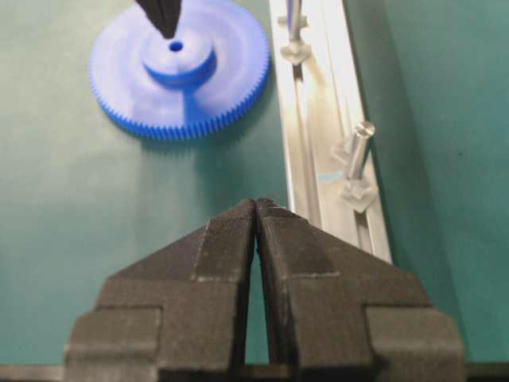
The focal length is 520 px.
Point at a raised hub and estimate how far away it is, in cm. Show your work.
Pixel: (179, 56)
Opposite edges: (89, 69), (266, 69)
Apparent size = 266 - 89 = 177 px
Physical size ~ 14.6 cm
Distance from the camera = focal length * physical size / apparent size = 520 * 14.6 / 177 = 42.9 cm
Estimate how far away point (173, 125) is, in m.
0.39
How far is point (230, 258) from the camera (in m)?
0.11
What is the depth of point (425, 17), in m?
0.45
